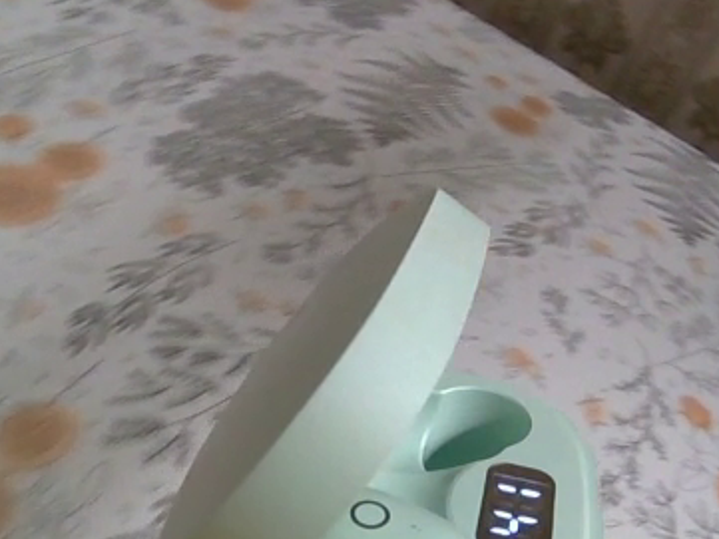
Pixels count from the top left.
Q: Camera distance of the spot at pixel (550, 154)?
A. 906mm
B. 370mm
C. 579mm
D. 1417mm
A: C
Q: Which of these is closer to the viewer: the empty socket at pixel (467, 430) or the spot at pixel (128, 52)?
A. the empty socket at pixel (467, 430)
B. the spot at pixel (128, 52)
A: A
Q: What's the spatial distance between the empty socket at pixel (467, 430) and the spot at pixel (140, 102)?
A. 235mm
B. 416mm
A: B
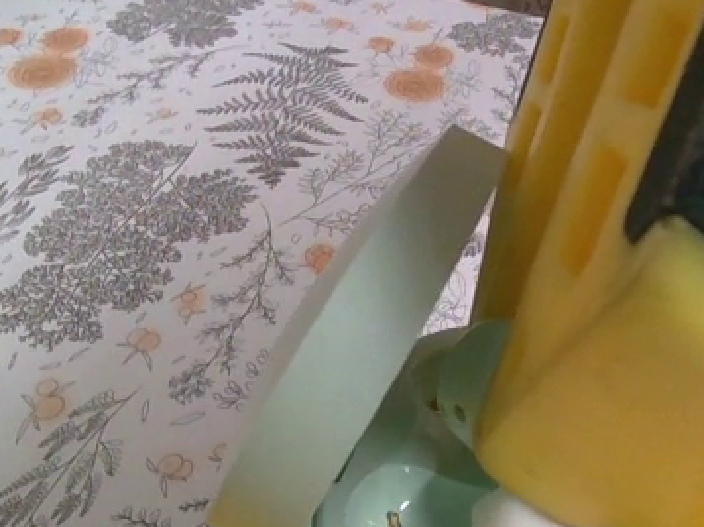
Q: Camera distance of the lid at pixel (351, 343)?
A. 62mm
B. 127mm
C. 259mm
A: A
Q: Which of these is closer to the viewer: the spot at pixel (278, 14) or the spot at pixel (504, 305)?
A. the spot at pixel (504, 305)
B. the spot at pixel (278, 14)
A: A
Q: What's the spatial distance between the spot at pixel (703, 522) and the lid at pixel (351, 343)?
A. 31mm
B. 19mm
A: A
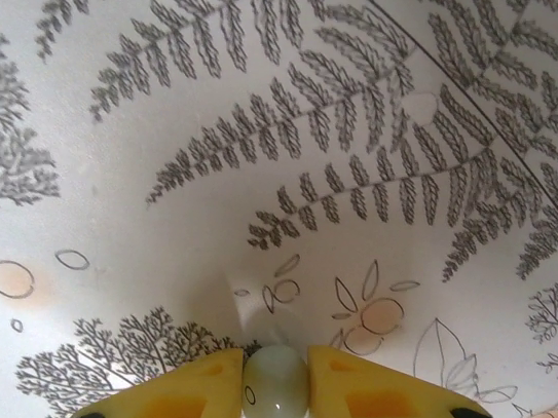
Q: Camera distance of the pale green rounded plastic earbud at pixel (274, 404)?
A. 142mm
B. 49mm
C. 84mm
D. 29mm
A: C
Q: What's the spatial distance between the spot at pixel (176, 417) and the spot at pixel (258, 247)?
A. 56mm
B. 88mm
C. 138mm
D. 36mm
A: D
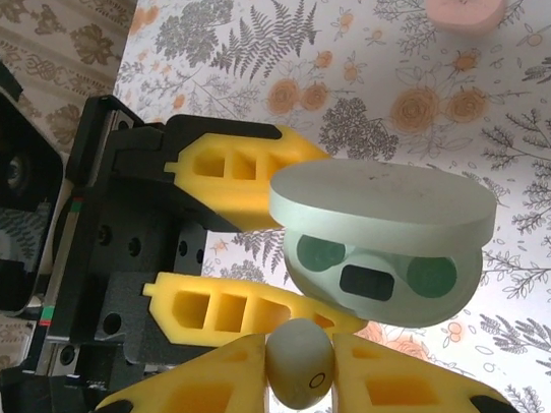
Q: Camera distance of the dark plate at pixel (370, 281)?
A. 73mm
B. 115mm
A: B
Q: What's the spatial distance between the dark plate at pixel (370, 281) and the spot at pixel (200, 34)?
A. 1045mm
B. 501mm
A: B
